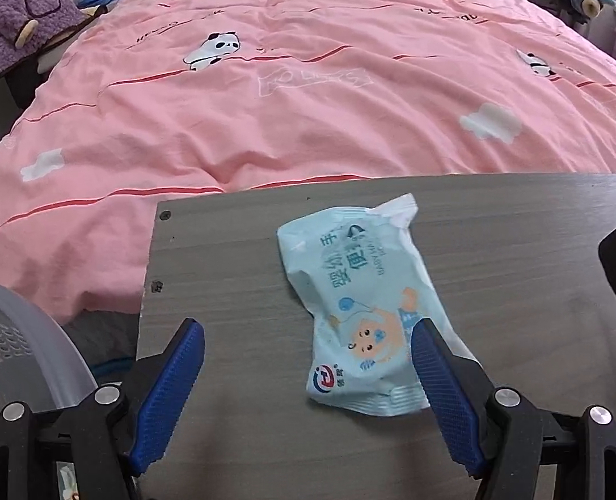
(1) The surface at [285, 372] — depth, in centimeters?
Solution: 15.4 cm from the camera.
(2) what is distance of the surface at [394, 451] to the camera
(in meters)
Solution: I'd say 0.133 m.
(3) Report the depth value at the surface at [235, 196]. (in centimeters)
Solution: It's roughly 21.0 cm from the lens.
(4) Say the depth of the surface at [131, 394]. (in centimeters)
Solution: 7.4 cm.
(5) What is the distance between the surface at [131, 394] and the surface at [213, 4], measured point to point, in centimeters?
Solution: Straight line: 82.5 cm.
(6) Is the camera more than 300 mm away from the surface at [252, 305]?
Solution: no
